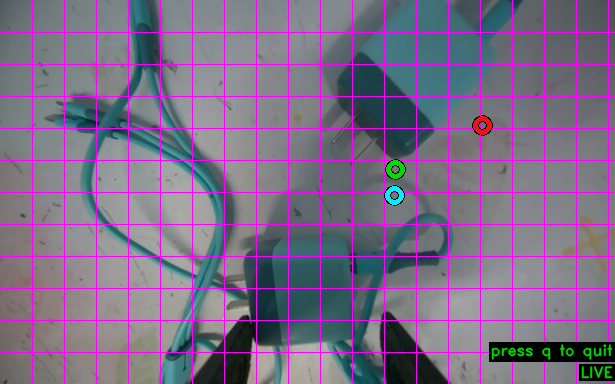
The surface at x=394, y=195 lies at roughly 10.9 centimetres from the camera.
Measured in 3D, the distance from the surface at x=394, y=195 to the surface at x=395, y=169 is 1.2 centimetres.
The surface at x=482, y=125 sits 10.2 centimetres from the camera.
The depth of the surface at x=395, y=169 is 10.8 centimetres.
